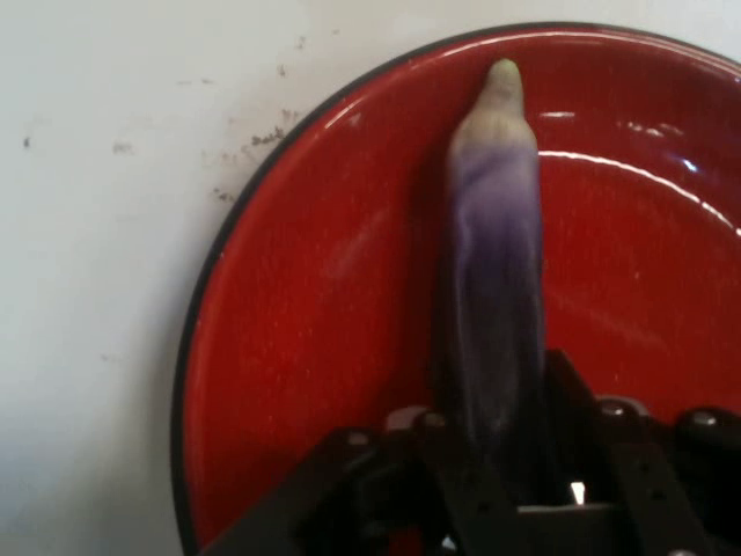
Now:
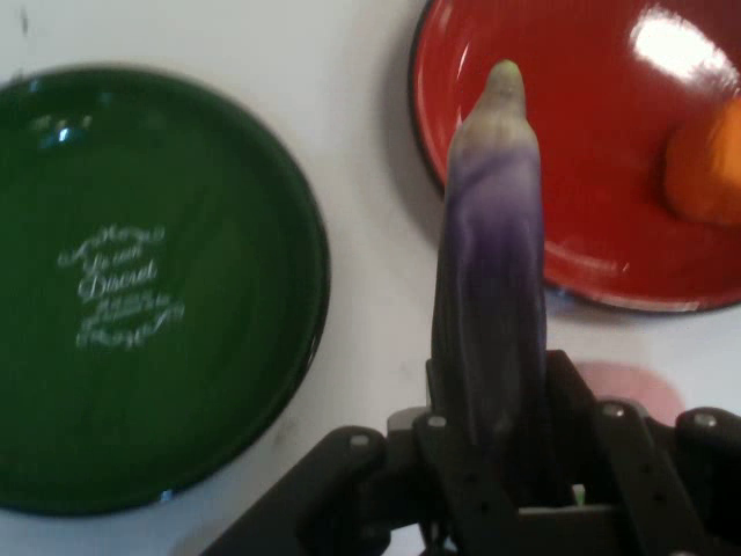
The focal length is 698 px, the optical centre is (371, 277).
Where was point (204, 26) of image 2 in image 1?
out of view
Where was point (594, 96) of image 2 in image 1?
hidden
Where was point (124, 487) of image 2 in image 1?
out of view
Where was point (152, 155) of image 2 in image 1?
out of view
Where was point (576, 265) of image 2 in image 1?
out of view
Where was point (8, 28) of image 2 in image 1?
out of view
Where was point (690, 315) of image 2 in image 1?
out of view
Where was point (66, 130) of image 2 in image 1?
out of view
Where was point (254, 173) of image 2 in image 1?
out of view
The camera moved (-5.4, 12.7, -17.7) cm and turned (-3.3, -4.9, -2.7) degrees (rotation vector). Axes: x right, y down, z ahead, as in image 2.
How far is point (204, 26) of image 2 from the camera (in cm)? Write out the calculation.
Match in image 1: out of view, so can't triangulate
Depth ≈ 39.6 cm
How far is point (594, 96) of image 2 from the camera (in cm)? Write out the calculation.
Match in image 1: hidden, so can't triangulate
Depth ≈ 40.0 cm
